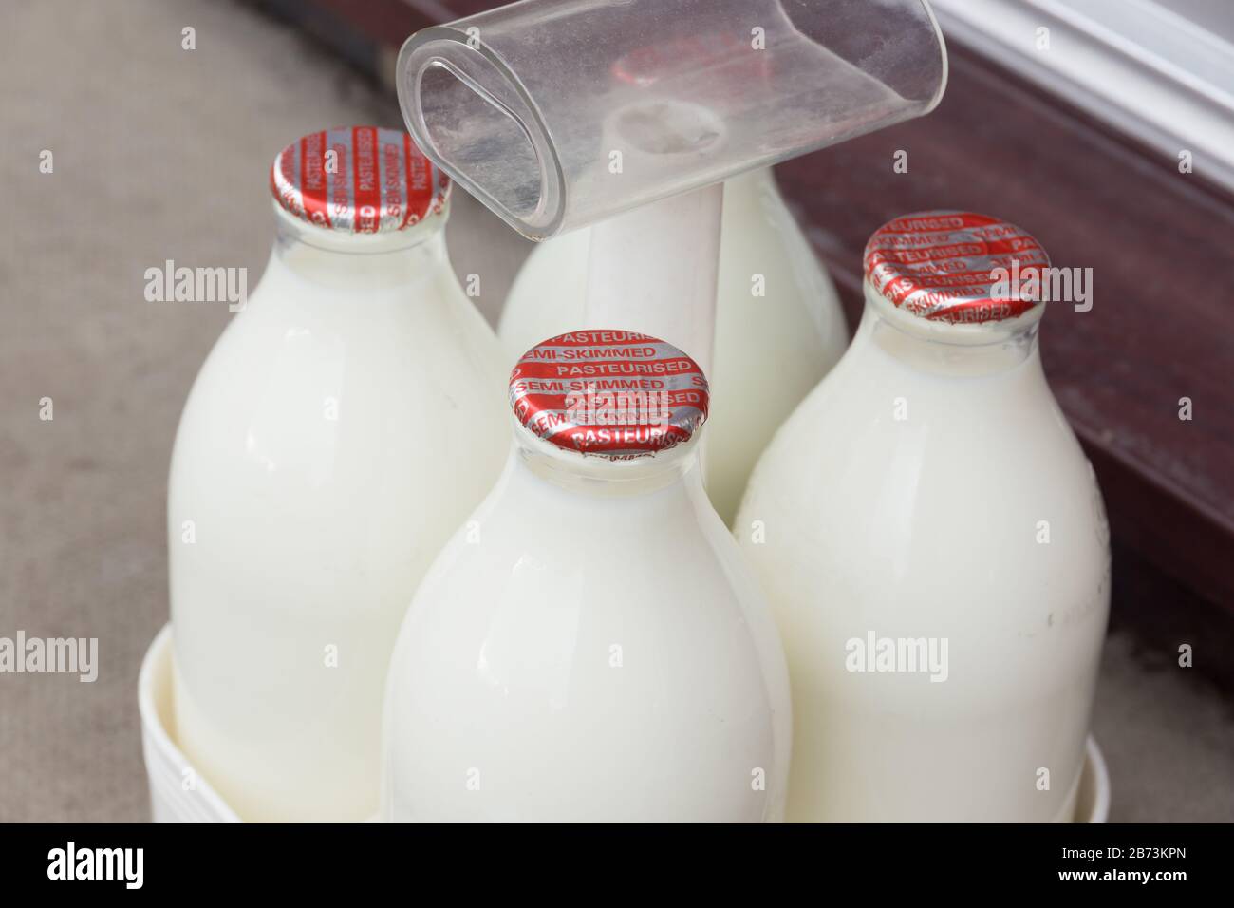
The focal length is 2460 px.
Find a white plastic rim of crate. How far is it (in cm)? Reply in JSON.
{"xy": [218, 809], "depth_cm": 54.5}
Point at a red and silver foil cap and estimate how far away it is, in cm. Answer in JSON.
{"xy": [608, 394], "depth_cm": 44.9}
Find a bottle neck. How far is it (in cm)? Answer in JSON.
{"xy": [605, 467], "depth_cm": 44.5}
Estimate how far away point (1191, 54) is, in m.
0.714
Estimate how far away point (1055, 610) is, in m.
0.498
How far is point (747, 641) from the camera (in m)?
0.469
